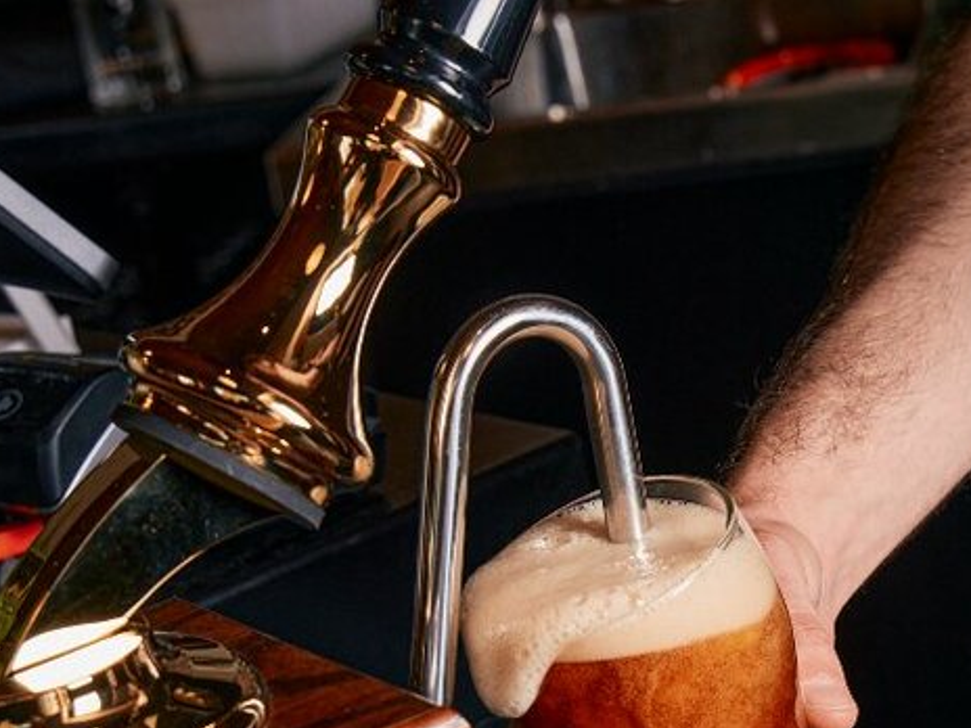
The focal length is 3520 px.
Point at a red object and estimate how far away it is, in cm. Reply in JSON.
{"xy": [808, 61], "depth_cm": 257.3}
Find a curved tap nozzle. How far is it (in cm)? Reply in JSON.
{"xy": [453, 459], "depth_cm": 94.0}
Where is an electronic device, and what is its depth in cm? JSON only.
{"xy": [30, 427], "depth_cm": 127.8}
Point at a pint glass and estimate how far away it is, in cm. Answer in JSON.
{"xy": [672, 716], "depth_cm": 100.4}
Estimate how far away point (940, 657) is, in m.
2.091
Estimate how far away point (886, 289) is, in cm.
130.8
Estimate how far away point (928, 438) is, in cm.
128.2
